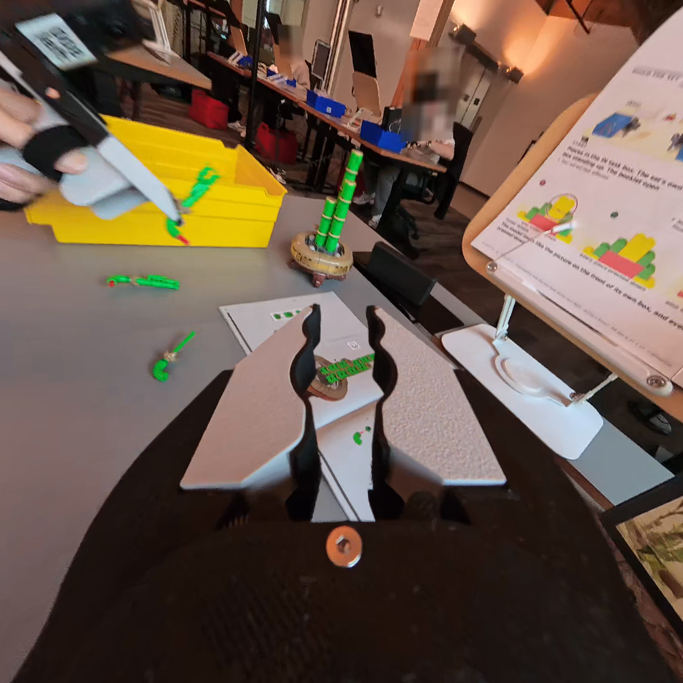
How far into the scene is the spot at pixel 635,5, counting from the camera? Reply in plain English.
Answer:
Depth: 12.2 ft.
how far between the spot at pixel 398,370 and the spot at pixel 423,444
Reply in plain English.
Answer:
About 0.1 ft, straight-line.
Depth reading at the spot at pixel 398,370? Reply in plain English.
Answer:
It's about 0.3 ft away.
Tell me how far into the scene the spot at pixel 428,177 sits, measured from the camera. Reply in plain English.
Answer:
I'd say 8.5 ft.
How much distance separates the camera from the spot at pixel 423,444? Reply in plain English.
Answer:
I'd say 0.2 ft.
